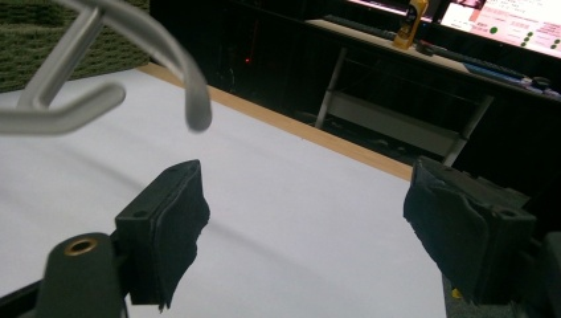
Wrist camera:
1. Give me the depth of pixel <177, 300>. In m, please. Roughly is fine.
0.19 m
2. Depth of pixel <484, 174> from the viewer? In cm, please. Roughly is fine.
186 cm
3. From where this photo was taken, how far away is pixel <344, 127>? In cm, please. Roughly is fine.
188 cm
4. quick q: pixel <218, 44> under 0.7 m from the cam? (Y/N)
N
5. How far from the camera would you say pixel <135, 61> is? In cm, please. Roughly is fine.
51 cm
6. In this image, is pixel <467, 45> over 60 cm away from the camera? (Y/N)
Y
